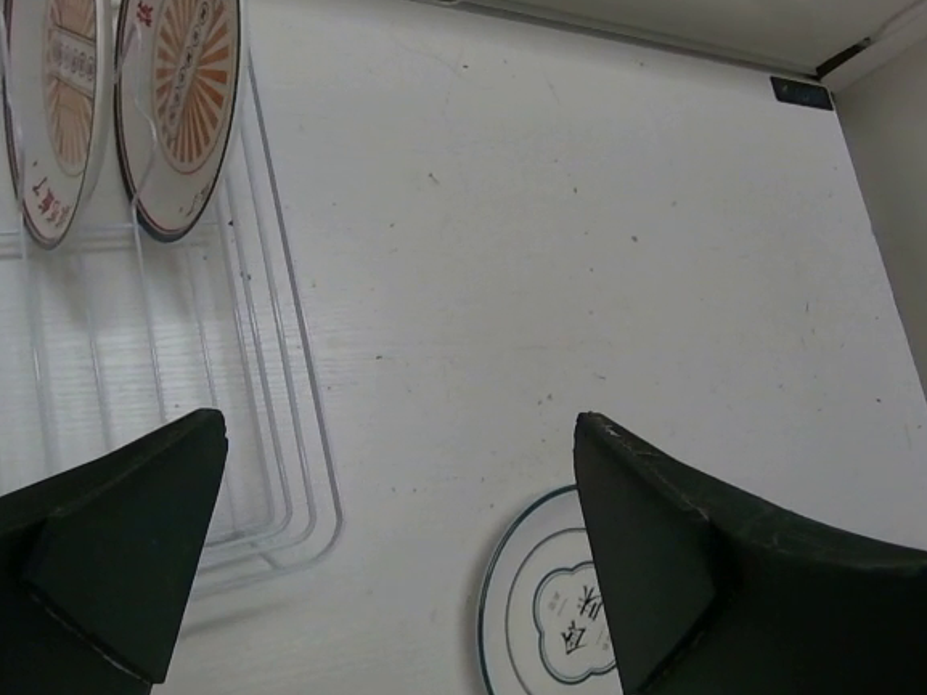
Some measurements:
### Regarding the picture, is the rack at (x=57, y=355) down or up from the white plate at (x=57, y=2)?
Down

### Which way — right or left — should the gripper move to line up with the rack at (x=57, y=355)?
Left

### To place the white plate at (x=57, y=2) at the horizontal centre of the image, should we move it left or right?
Right

